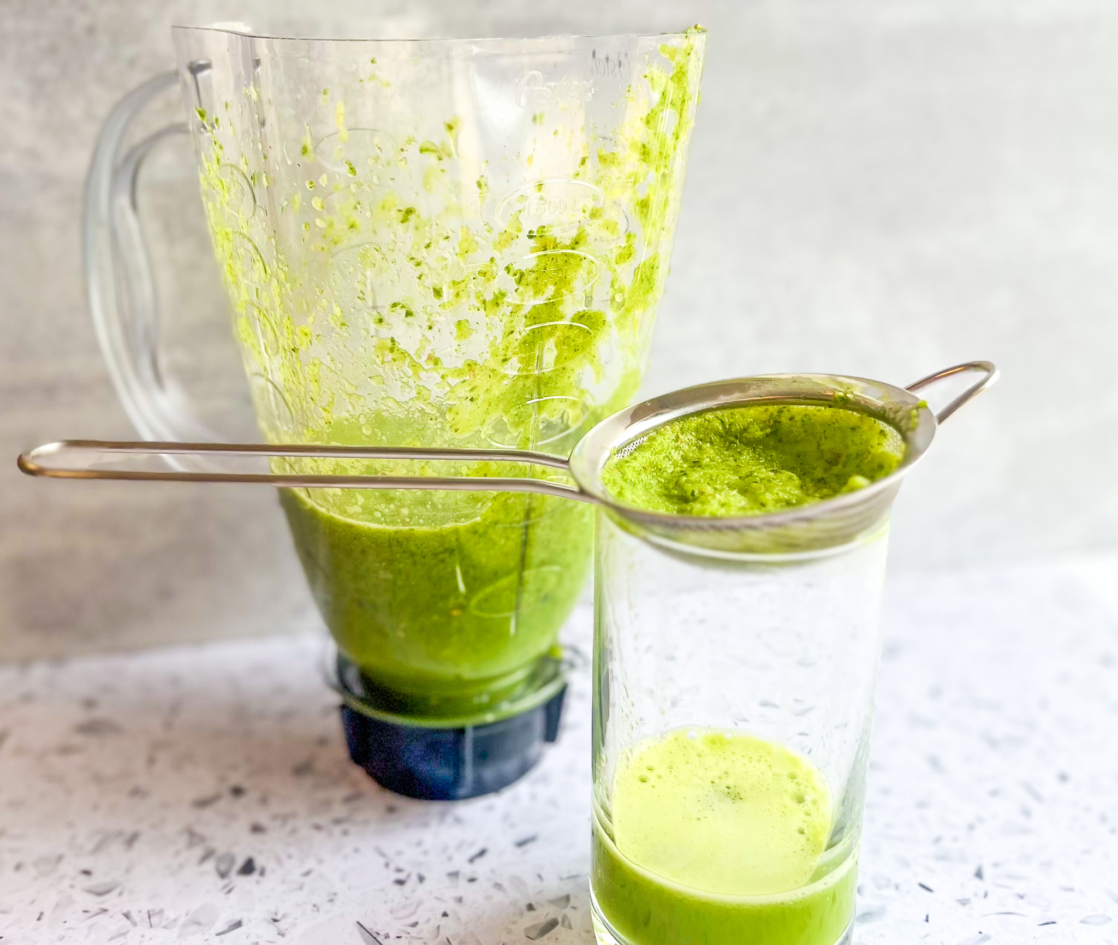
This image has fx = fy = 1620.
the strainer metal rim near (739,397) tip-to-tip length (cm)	10
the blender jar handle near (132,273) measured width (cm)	2
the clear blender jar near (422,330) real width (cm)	15
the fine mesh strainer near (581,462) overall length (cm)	25
